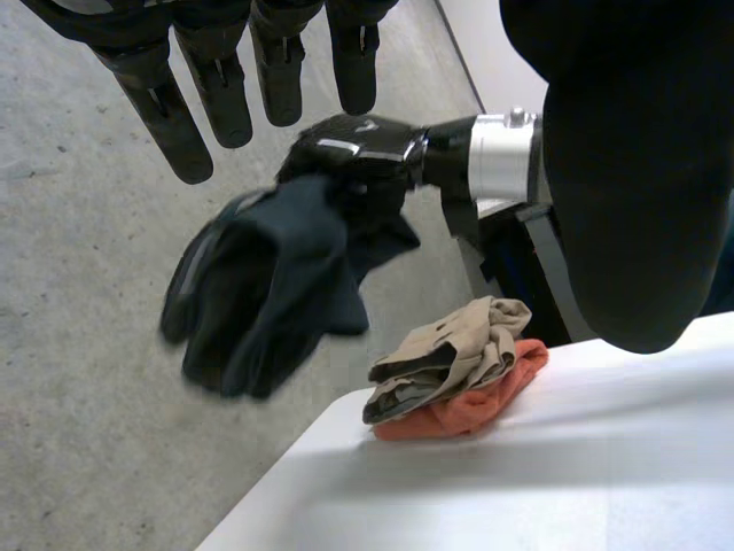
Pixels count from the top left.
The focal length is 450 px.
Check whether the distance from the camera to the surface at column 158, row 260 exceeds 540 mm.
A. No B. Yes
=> B. Yes
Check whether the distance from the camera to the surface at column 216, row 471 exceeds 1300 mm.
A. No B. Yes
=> A. No
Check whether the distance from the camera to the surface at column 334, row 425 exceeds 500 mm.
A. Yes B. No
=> A. Yes
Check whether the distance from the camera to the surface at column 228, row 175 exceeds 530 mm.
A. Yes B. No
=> A. Yes
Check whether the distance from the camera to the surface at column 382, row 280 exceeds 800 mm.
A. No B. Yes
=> B. Yes
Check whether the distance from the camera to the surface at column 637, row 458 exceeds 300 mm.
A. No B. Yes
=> B. Yes
